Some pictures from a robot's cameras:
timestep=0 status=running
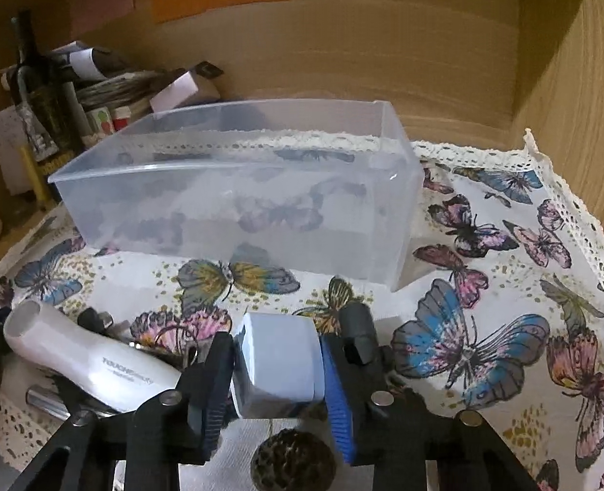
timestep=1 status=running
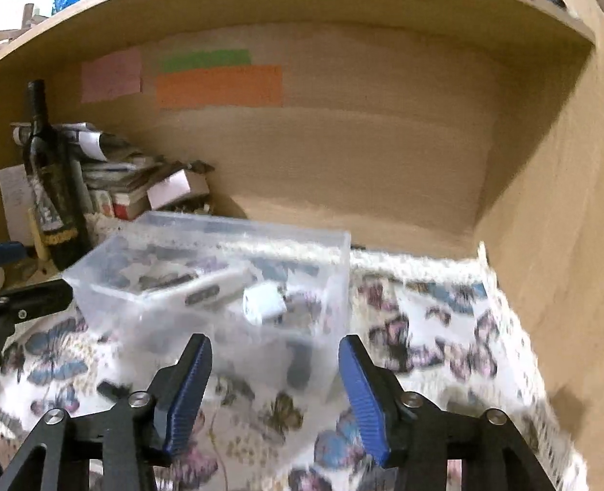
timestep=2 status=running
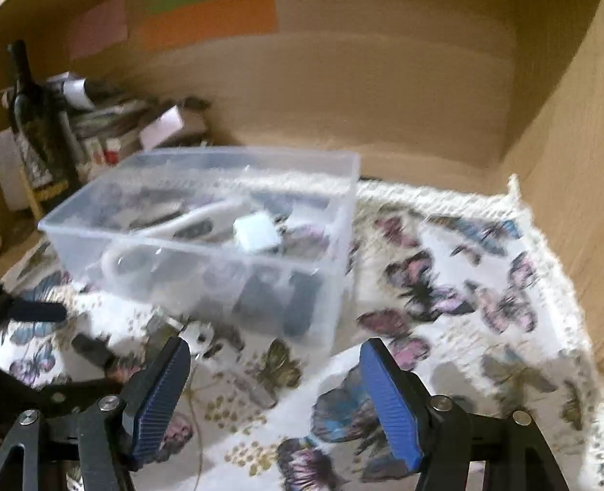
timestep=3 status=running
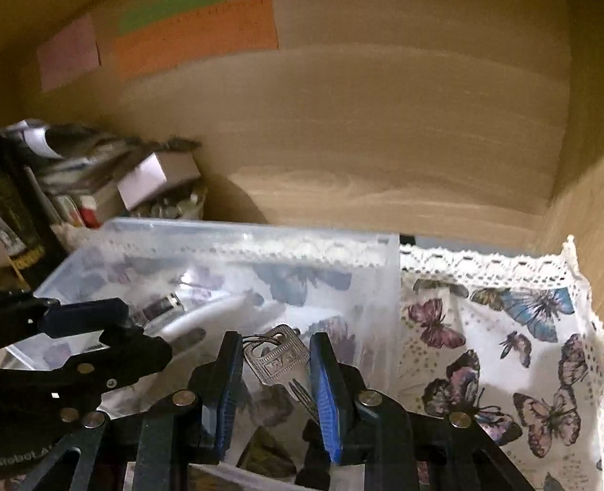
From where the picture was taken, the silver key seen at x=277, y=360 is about 11.7 cm away.
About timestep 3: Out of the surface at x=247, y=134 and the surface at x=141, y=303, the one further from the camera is the surface at x=247, y=134.
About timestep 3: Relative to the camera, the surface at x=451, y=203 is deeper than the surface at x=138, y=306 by 5.9 cm.
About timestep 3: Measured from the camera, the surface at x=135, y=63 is 27.2 cm away.
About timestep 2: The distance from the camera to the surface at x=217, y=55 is 34.4 cm.
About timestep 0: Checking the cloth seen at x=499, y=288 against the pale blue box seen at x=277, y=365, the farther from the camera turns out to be the cloth.
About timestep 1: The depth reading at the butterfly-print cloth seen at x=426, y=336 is 28.6 cm.
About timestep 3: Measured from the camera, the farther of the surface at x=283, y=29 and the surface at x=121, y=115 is the surface at x=121, y=115.
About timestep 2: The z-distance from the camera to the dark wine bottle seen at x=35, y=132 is 24.5 cm.
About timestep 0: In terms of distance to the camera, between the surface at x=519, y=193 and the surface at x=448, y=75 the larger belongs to the surface at x=448, y=75.
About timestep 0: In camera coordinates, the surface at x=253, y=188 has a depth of 15.1 cm.
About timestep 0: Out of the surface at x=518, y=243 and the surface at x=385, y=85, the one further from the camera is the surface at x=385, y=85.
